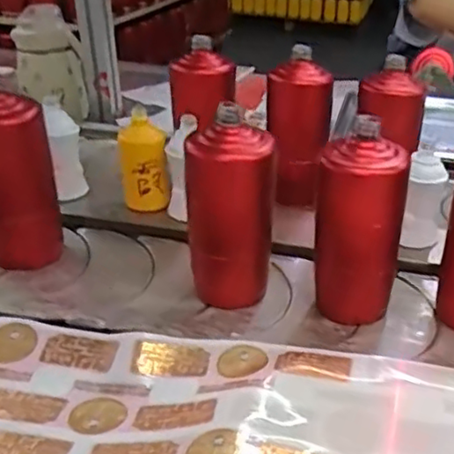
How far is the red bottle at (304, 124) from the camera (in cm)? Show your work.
Edges: (302, 43), (295, 206)
Physical size ~ 21.2 cm
Apparent size = sqrt((302 - 295)**2 + (206 - 43)**2) = 163 px
Focal length ~ 630 px
Depth = focal length * physical size / apparent size = 630 * 21.2 / 163 = 81.9 cm
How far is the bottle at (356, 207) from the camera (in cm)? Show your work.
Edges: (369, 114), (344, 324)
Physical size ~ 20.2 cm
Apparent size = sqrt((369 - 344)**2 + (324 - 114)**2) = 211 px
Depth = focal length * physical size / apparent size = 630 * 20.2 / 211 = 60.3 cm
